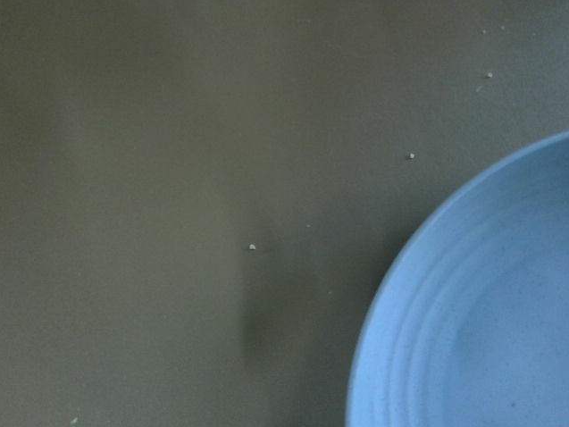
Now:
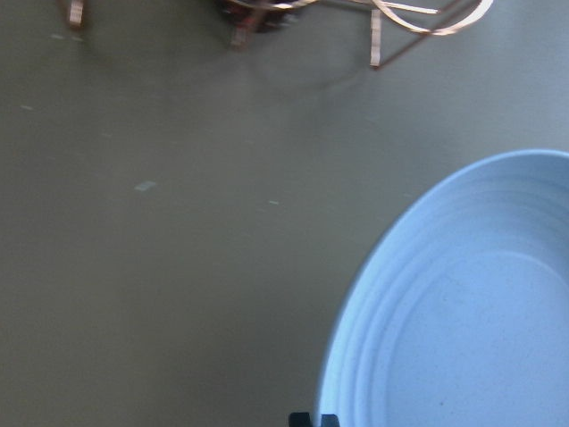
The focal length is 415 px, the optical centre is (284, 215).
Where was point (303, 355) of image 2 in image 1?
out of view
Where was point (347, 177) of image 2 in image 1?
out of view
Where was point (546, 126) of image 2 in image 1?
out of view
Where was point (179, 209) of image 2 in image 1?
out of view
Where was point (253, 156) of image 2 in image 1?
out of view
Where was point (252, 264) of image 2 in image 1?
out of view
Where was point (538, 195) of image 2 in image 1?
out of view
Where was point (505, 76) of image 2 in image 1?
out of view
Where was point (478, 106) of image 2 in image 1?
out of view
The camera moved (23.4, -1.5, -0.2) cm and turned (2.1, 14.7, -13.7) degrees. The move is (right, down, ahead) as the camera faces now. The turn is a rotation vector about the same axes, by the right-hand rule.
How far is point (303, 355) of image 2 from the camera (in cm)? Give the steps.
Match in image 1: out of view, so can't triangulate
Depth by eye ≈ 29.7 cm
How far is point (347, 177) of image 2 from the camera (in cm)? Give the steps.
Match in image 1: out of view, so can't triangulate
Depth by eye ≈ 32.0 cm
